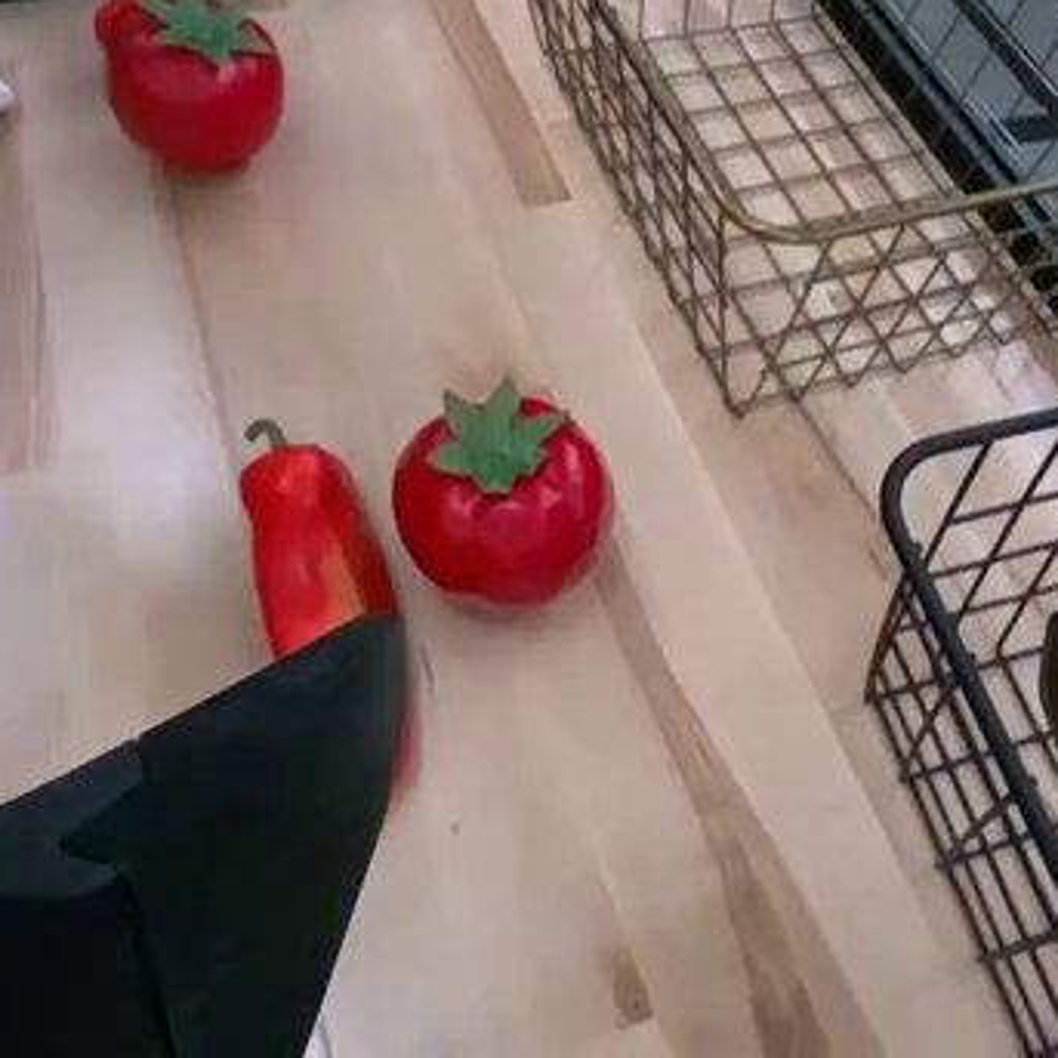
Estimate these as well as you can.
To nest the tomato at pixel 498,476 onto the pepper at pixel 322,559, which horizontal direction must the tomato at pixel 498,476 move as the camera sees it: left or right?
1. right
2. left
2. left
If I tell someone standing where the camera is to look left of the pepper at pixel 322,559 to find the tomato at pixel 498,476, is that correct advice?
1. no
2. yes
1. no
